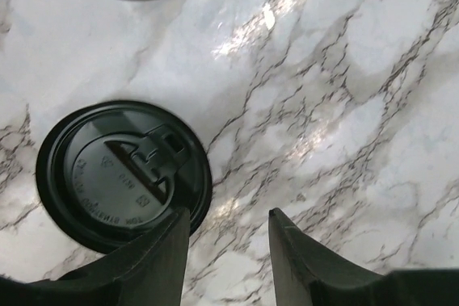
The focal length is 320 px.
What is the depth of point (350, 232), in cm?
23.3
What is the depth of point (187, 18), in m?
0.18
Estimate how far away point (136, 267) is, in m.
0.08
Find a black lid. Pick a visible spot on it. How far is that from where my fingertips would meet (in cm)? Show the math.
Where the fingertips would meet: at (227, 214), depth ≈ 14.9 cm
Black lid: at (120, 162), depth ≈ 18.1 cm
Forward = object depth - fingertip depth = 18.1 - 14.9 = 3.2 cm
Right of the fingertips ≈ -6.3 cm
Down from the fingertips ≈ -2.5 cm
Total distance = √(forward² + right² + down²) = √(3.2² + (-6.3)² + (-2.5)²) = 7.5 cm
